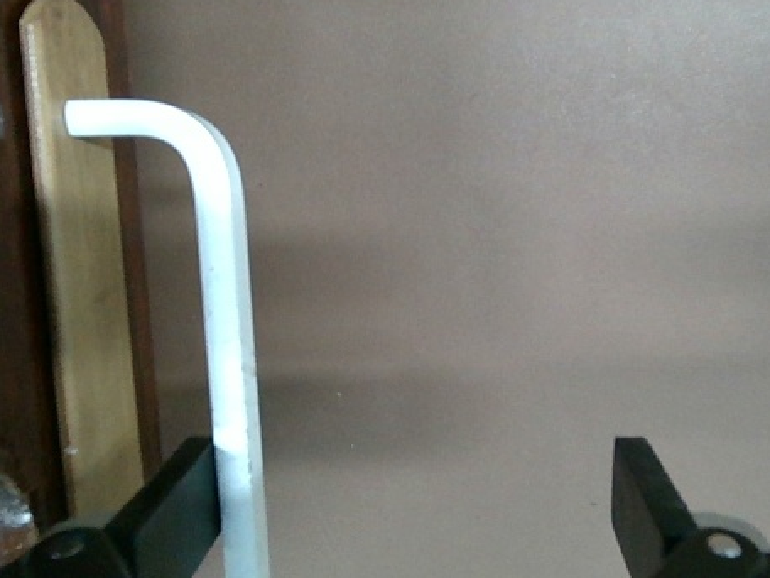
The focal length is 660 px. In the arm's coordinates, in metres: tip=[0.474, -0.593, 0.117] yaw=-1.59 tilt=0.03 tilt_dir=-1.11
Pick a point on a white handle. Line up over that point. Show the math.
White handle: pixel (208, 156)
Going straight down, the gripper lands at: (433, 352)
Offset right in the picture ≈ -0.041 m
Offset up in the picture ≈ 0.081 m
Picture right, in the arm's axes = (cos(yaw), sin(yaw)) = (cos(-1.59), sin(-1.59)) = (-0.019, -1.000)
Picture up, in the arm's axes = (-sin(yaw), cos(yaw)) = (1.000, -0.019)
Move = offset right · picture right + offset up · picture up = -0.041 · (-0.019, -1.000) + 0.081 · (1.000, -0.019) = (0.082, 0.039) m
Target = tip + move = (0.474, -0.593) + (0.082, 0.039) = (0.556, -0.554) m
Distance to move = √(0.082² + 0.039²) = 0.091 m
Lined up already (within 0.02 m)? 0.091 ≥ 0.02, so no
